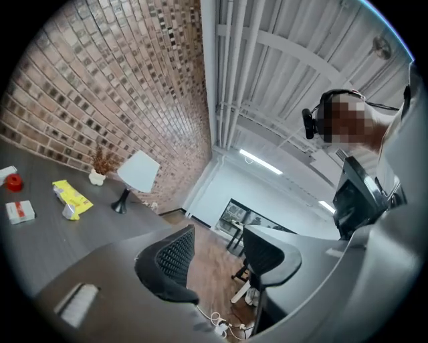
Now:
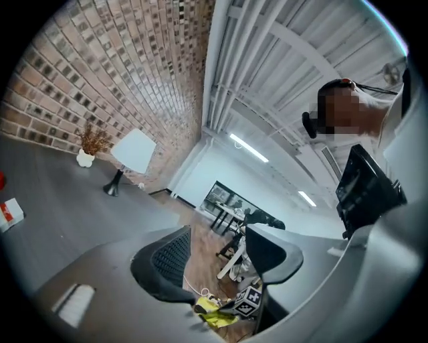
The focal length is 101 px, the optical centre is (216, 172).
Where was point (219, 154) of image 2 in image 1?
[231, 171]
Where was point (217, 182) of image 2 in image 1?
[231, 200]
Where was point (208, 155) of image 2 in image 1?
[221, 173]
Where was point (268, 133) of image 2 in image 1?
[278, 144]
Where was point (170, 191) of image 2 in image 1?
[185, 211]
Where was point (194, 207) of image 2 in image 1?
[210, 227]
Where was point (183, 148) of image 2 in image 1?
[195, 168]
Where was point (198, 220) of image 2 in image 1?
[214, 240]
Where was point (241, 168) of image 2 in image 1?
[256, 183]
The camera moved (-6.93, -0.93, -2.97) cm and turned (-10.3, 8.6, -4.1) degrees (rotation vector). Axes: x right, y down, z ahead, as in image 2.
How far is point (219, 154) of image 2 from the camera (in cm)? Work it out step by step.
Same point in image 1: (231, 171)
Lens distortion: small
Without the rotation = (231, 171) rotated by (10.3, -8.6, 4.1) degrees = (217, 153)
Parallax in x = 217 - 219 = -2 px, too small to triangulate
Estimated depth ≈ 360.7 cm
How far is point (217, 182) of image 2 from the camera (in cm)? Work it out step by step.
Same point in image 1: (231, 200)
Lens distortion: small
Without the rotation = (231, 200) rotated by (10.3, -8.6, 4.1) degrees = (214, 181)
Parallax in x = 214 - 217 = -3 px, too small to triangulate
Estimated depth ≈ 360.4 cm
